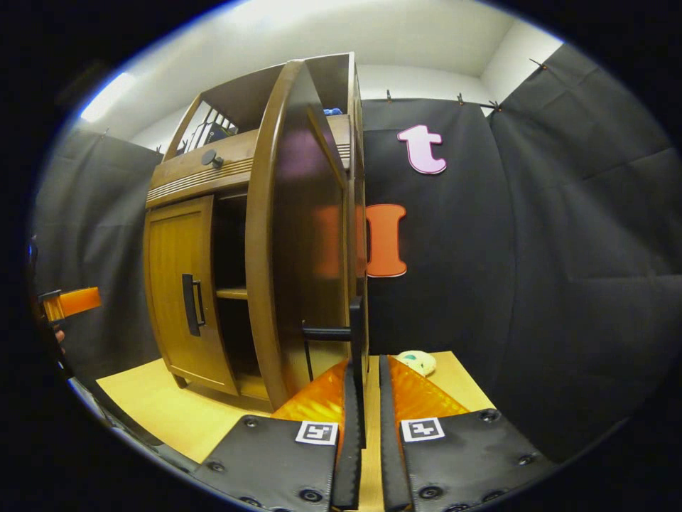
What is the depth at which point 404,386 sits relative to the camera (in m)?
0.090

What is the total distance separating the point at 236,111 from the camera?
72.3 centimetres

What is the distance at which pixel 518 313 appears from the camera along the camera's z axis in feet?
2.435

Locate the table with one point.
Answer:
[163, 412]

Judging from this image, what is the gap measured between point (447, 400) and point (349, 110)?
0.549m

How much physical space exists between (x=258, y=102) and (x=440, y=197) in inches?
35.65

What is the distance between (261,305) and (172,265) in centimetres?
51.9

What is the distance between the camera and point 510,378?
2.264 feet

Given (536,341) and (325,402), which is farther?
(536,341)

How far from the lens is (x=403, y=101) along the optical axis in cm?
98.2

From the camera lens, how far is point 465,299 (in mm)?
856

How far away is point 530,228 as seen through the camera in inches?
27.98

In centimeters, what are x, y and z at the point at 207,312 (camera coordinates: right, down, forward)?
(-30.2, 13.9, 43.4)

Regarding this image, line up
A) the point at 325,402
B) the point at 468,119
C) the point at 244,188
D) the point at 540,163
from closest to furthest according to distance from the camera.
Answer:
the point at 325,402 < the point at 244,188 < the point at 540,163 < the point at 468,119

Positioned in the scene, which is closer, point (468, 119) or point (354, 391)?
point (354, 391)

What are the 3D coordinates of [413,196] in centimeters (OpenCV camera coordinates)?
(30.9, -29.3, 91.5)

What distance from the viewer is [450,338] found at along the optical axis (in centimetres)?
86.4

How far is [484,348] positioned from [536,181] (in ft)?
2.906
